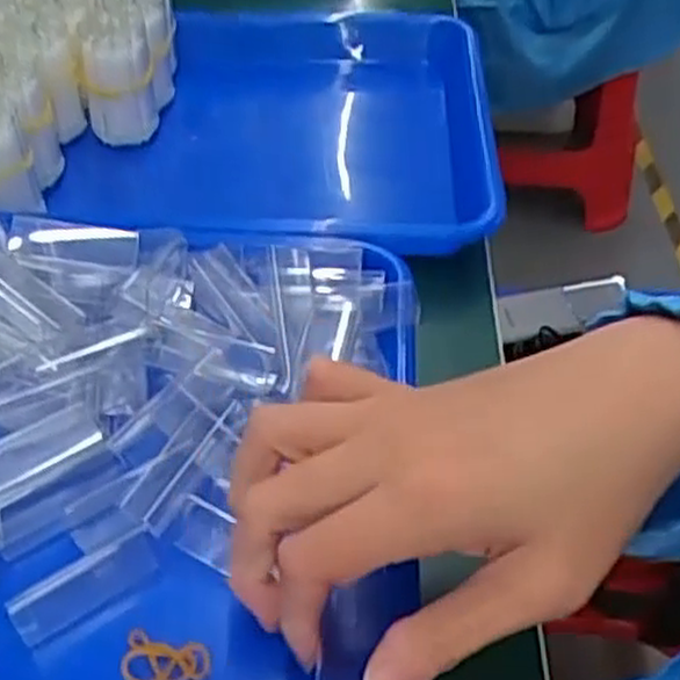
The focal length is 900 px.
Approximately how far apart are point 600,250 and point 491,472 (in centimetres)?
158.7

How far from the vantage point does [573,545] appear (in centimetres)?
24.6

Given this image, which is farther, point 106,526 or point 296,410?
point 106,526

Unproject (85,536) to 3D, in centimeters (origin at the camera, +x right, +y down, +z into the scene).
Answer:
(-9.1, 7.1, 31.3)

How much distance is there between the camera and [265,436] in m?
0.272

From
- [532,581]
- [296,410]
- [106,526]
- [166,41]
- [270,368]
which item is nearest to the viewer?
[532,581]

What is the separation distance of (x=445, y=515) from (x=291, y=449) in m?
0.055

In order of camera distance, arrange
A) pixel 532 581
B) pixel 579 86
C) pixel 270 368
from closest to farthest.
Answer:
pixel 532 581, pixel 270 368, pixel 579 86

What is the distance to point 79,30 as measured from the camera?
481 millimetres

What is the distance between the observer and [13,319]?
35.4 centimetres

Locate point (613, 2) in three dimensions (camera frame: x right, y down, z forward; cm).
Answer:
(44.4, -54.9, 153.6)

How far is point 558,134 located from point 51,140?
1.742m

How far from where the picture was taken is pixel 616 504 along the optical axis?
24.8 centimetres

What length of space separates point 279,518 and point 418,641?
0.052m

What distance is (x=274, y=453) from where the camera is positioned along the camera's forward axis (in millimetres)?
272

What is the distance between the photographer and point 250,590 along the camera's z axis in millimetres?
276

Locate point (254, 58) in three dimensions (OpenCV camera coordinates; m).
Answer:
(-0.056, -0.182, 0.589)

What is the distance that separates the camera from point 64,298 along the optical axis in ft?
1.184

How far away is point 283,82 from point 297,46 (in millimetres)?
24

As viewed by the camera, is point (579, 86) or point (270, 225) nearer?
point (270, 225)

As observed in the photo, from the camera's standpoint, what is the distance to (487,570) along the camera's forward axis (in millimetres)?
251

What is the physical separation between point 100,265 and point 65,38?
0.564 feet

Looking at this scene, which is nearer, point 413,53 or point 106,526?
point 106,526
